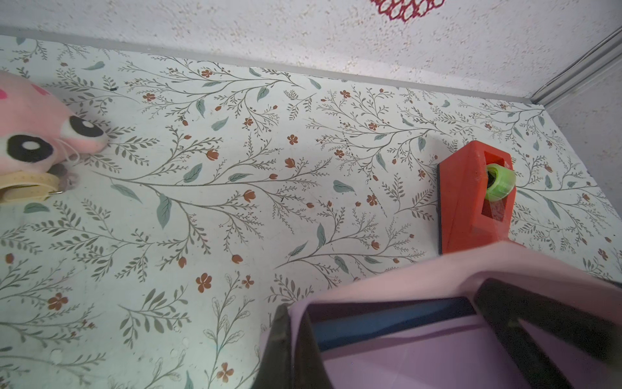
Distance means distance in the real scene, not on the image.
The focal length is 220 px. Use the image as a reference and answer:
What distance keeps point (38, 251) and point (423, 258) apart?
43.3cm

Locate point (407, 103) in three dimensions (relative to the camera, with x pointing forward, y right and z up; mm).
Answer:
(417, 221, 159)

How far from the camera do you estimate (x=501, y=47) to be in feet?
1.444

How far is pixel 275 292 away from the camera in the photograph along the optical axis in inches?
9.41

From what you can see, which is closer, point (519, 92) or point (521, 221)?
point (521, 221)

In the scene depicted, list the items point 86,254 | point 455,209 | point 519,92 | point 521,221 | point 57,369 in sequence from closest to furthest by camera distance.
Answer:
1. point 57,369
2. point 86,254
3. point 455,209
4. point 521,221
5. point 519,92

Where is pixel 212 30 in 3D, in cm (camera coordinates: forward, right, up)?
(37.1, -13.6, 25.8)

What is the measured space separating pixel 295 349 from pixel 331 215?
0.734 feet

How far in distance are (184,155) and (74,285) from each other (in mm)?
165

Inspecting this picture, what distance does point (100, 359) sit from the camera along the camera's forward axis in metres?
0.191

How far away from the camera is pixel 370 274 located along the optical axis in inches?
10.50

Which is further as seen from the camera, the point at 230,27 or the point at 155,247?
the point at 230,27

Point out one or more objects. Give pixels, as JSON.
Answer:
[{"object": "gift box", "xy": [387, 316]}]

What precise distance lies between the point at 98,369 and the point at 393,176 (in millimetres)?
395

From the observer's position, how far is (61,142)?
0.223m

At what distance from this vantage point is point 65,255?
21.7 cm

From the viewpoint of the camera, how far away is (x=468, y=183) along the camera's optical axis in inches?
11.33

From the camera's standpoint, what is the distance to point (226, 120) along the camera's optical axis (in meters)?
0.322
